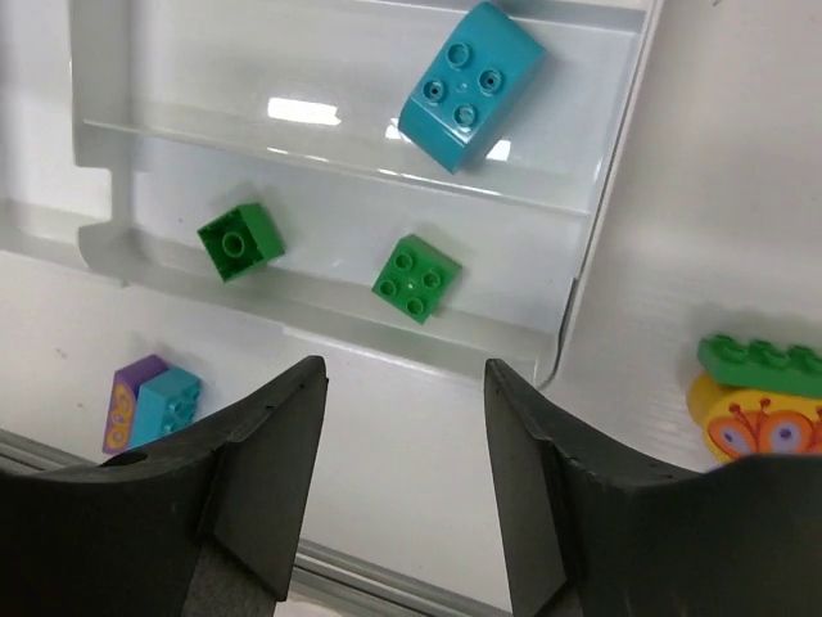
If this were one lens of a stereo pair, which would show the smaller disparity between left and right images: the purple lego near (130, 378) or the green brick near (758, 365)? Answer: the purple lego
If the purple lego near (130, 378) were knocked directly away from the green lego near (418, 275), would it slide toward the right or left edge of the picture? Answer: left
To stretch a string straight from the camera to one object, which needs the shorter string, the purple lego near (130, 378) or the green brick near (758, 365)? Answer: the green brick
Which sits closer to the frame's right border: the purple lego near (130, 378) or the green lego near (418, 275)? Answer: the green lego
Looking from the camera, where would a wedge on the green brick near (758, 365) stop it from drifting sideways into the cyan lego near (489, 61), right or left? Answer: left
